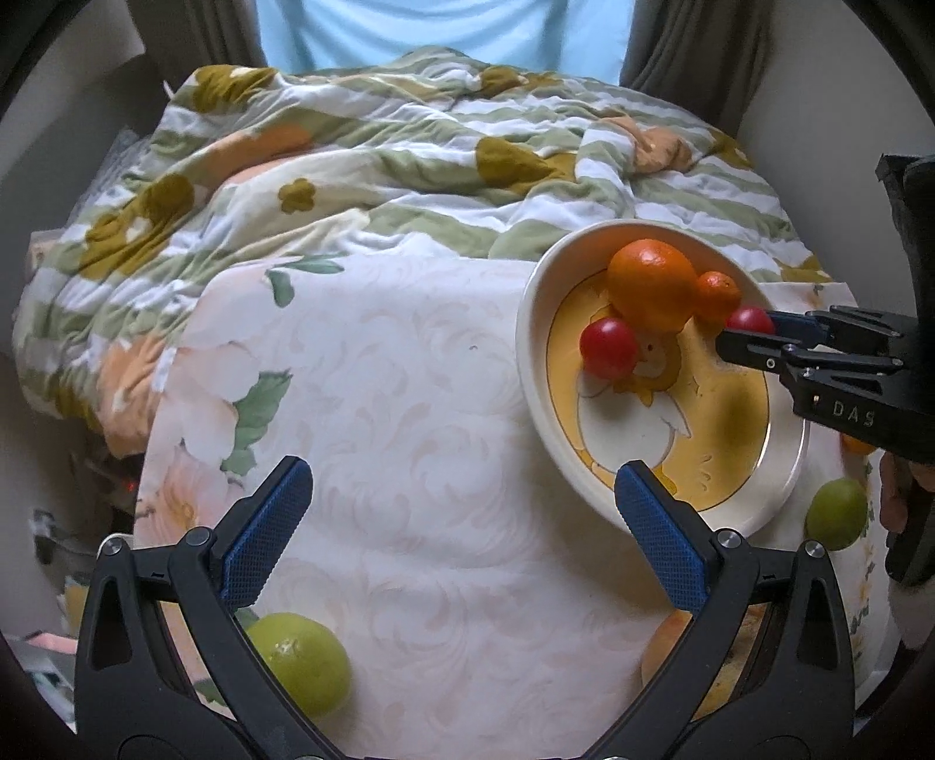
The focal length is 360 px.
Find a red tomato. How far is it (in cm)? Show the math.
Position in the image: (608, 344)
Opposite edges: (602, 318), (616, 379)
Size in the image = √((616 − 602)² + (379 − 318)²) = 63 px
Actual size ≈ 3.2 cm
Distance from the camera = focal length × actual size / size in the image = 360 × 3.2 / 63 = 18.3 cm
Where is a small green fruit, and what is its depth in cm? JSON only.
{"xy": [313, 650], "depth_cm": 10.1}
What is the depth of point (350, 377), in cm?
19.4
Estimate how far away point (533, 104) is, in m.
0.689
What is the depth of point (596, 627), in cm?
13.4
